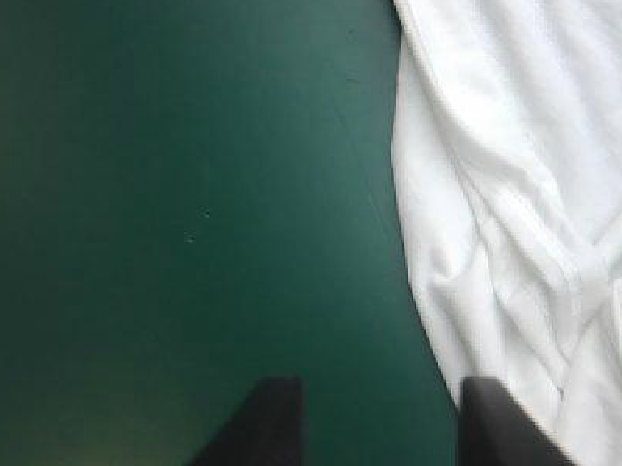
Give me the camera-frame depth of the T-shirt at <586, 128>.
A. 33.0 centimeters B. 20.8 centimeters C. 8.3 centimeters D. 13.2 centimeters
A.
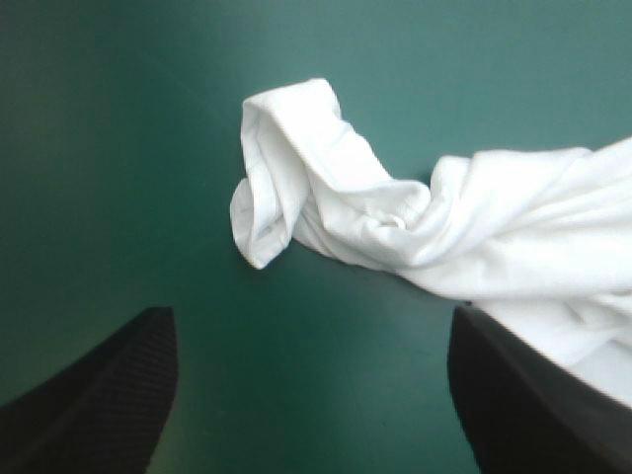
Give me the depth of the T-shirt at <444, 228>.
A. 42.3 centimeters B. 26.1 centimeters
B.
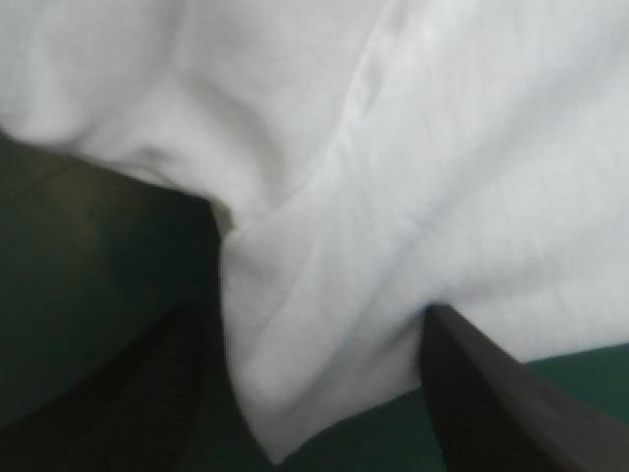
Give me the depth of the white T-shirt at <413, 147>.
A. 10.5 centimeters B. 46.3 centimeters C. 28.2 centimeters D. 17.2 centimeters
A.
